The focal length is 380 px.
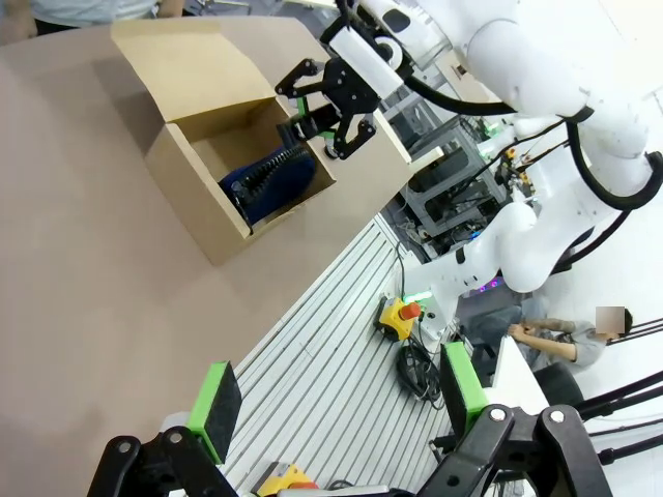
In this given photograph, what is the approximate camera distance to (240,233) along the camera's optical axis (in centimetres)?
44.5

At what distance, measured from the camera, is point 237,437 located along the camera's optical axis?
549mm

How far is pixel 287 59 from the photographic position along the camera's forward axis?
0.839 meters

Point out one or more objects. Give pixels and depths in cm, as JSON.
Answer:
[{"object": "yellow housing", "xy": [395, 317], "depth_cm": 87.1}, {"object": "tan table", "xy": [84, 260], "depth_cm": 36.8}]

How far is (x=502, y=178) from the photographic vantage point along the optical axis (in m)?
2.433

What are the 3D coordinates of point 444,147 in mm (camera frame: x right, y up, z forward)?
(766, 720, 2397)

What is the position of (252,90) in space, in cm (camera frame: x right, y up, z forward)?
(-12.8, 26.5, 56.1)

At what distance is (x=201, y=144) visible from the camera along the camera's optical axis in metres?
0.557

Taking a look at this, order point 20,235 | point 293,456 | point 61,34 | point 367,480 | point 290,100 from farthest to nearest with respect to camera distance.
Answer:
point 290,100, point 367,480, point 293,456, point 61,34, point 20,235

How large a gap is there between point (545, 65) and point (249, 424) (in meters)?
0.665

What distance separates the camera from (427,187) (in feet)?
8.176

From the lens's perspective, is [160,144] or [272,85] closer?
[160,144]

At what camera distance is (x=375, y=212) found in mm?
836

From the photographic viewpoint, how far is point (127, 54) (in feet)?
1.348

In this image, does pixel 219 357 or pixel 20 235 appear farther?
pixel 219 357

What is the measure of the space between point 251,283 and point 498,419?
1.540 feet

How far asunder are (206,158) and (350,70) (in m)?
0.275

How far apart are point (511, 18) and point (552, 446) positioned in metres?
0.430
